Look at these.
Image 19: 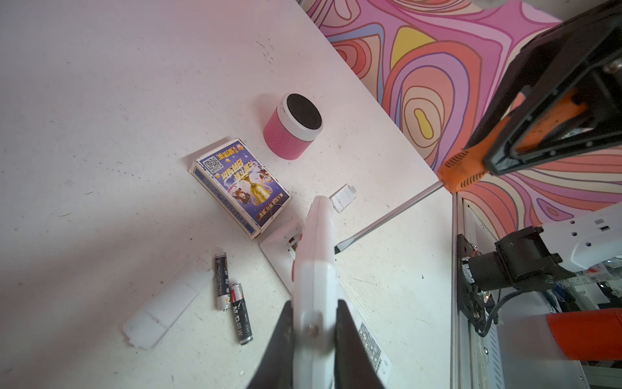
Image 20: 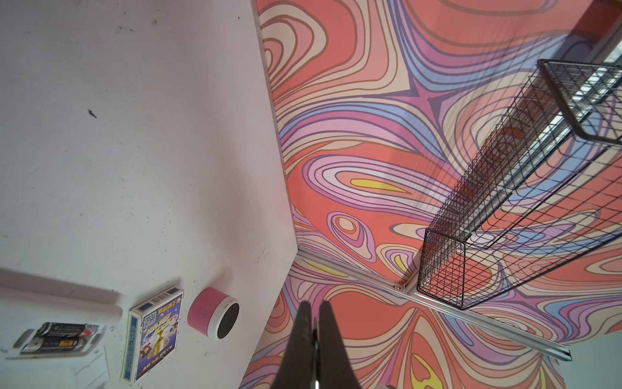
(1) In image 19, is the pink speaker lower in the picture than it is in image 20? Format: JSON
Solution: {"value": "no"}
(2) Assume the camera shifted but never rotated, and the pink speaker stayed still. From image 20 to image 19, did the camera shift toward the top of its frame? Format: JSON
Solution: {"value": "no"}
